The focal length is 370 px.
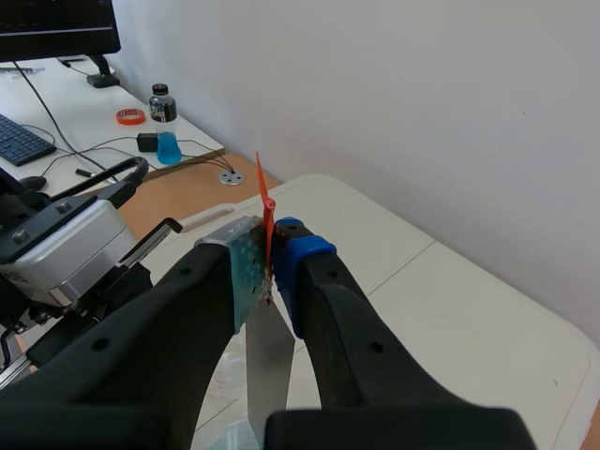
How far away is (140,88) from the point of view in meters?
1.540

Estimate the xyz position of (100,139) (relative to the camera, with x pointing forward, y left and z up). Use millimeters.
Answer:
(1154, 649, 267)

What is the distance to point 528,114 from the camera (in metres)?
0.562

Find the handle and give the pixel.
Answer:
(266, 220)

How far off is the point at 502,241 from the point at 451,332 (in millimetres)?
286

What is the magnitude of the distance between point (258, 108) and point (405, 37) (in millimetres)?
492

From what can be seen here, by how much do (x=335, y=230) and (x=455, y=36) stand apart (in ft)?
1.222

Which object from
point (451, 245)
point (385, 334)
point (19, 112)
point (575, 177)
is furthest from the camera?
point (19, 112)

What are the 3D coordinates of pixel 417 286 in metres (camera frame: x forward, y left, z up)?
(0.536, -0.165, -0.092)

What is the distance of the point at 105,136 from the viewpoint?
46.17 inches

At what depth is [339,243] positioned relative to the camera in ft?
1.933

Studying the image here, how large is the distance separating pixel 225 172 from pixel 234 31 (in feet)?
1.276

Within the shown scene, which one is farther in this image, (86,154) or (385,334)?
(86,154)

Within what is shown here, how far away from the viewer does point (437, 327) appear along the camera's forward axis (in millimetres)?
486

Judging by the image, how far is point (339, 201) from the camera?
2.215 ft

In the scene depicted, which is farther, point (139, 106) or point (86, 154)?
point (139, 106)

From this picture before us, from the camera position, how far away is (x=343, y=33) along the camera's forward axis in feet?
2.418

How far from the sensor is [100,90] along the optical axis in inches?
56.82
